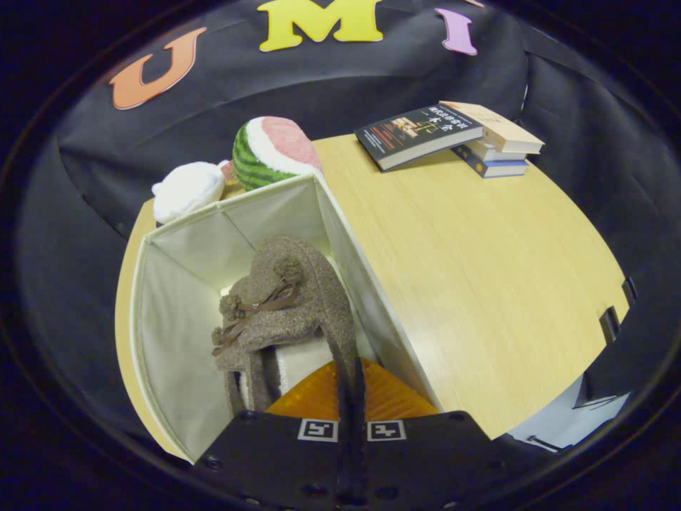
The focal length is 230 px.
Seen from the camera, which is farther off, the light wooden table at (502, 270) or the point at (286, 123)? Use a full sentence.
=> Of the two, the light wooden table at (502, 270) and the point at (286, 123), the farther is the point at (286, 123).
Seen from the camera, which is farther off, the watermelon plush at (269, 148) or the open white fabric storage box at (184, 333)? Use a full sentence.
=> Of the two, the watermelon plush at (269, 148) and the open white fabric storage box at (184, 333), the farther is the watermelon plush.
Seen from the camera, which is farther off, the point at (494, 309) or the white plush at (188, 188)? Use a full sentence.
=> Of the two, the point at (494, 309) and the white plush at (188, 188), the farther is the white plush at (188, 188).
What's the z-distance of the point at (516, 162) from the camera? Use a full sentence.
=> The camera is separated from the point at (516, 162) by 37.8 centimetres.
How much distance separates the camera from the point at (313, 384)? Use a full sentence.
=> The point at (313, 384) sits 10.1 centimetres from the camera.
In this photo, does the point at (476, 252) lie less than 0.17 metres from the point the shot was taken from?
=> No.
